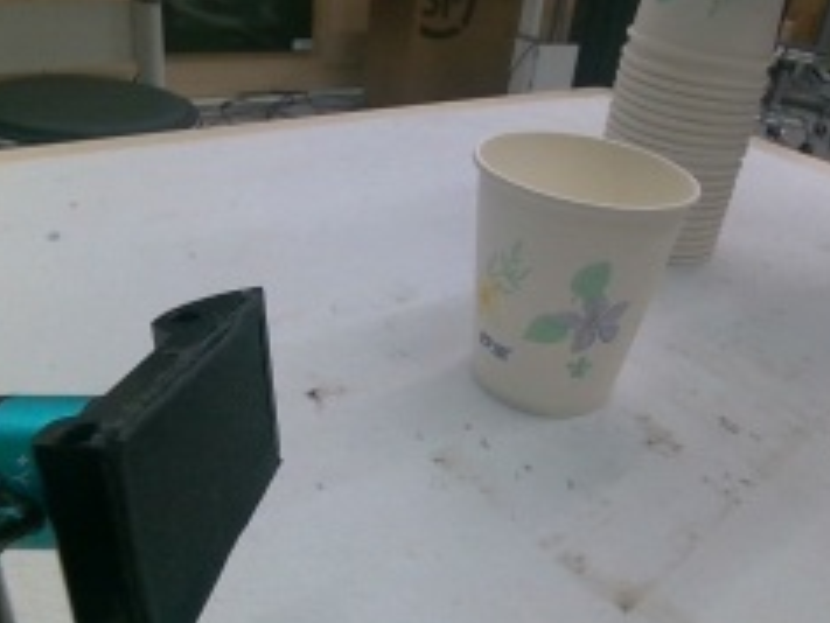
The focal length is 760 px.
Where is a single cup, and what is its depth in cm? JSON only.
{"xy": [576, 274], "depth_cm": 22.9}
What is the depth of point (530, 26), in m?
2.386
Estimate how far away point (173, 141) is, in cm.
43.5
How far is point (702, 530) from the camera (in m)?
0.225
